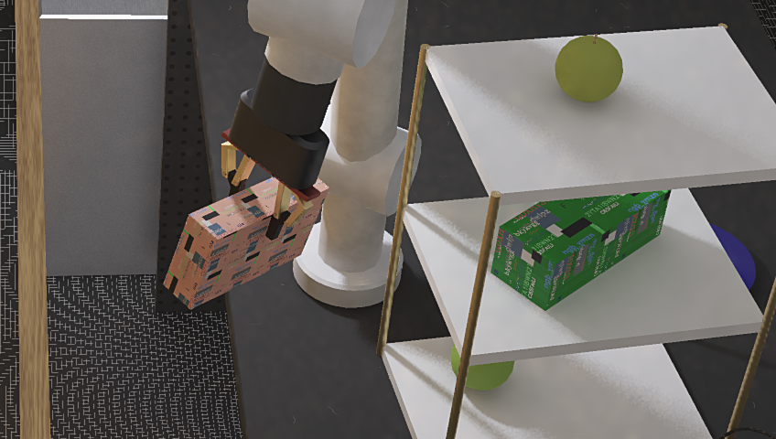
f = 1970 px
Query: Depth reading at the box at pixel (x=235, y=242)? Answer in metres.
Result: 1.92 m
Query: Quick one: point (x=144, y=365) or point (x=377, y=345), which is farther out from the camera?
Result: Point (x=144, y=365)
Query: For this photo, is point (x=225, y=101) or point (x=573, y=373) closer to the camera?
Result: Point (x=573, y=373)
Query: How far into the scene is point (x=344, y=240), counting from the camera? Answer in metres.
Result: 2.28 m
Query: how far the box at pixel (x=235, y=242) from point (x=225, y=101)
Answer in metres.
Result: 0.70 m
Query: For this image, determine the depth of point (x=603, y=275). Answer in metres.
Result: 2.06 m
Query: What is the distance between the camera and point (x=705, y=347)? Answer in metres.
Result: 2.32 m
